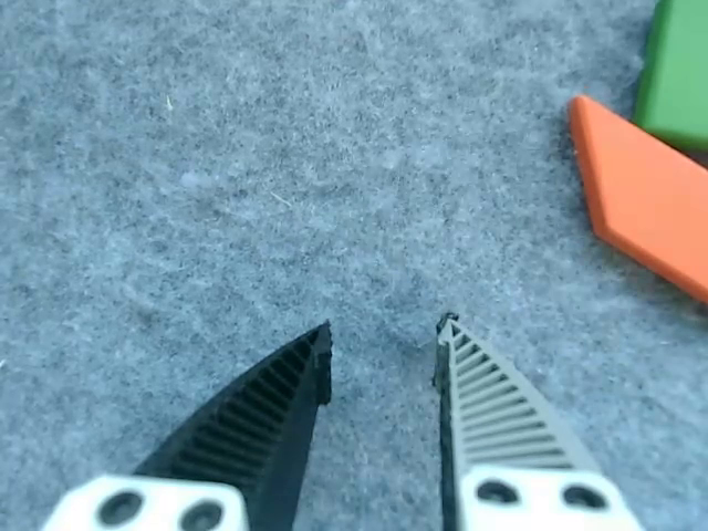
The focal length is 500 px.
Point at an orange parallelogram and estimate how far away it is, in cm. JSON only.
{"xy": [645, 188], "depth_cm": 11.7}
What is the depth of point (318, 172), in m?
0.133
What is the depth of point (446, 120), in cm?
13.1
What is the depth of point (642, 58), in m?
0.128
